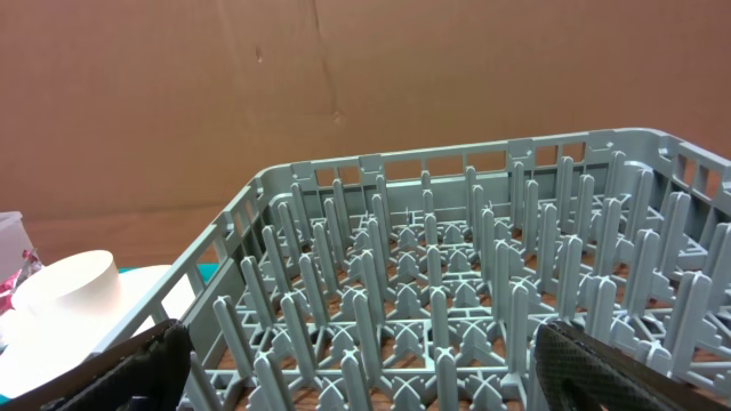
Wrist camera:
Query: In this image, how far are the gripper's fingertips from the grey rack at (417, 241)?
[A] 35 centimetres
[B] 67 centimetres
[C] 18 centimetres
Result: [A]
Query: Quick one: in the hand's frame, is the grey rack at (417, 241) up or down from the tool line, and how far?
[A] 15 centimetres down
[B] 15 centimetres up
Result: [A]
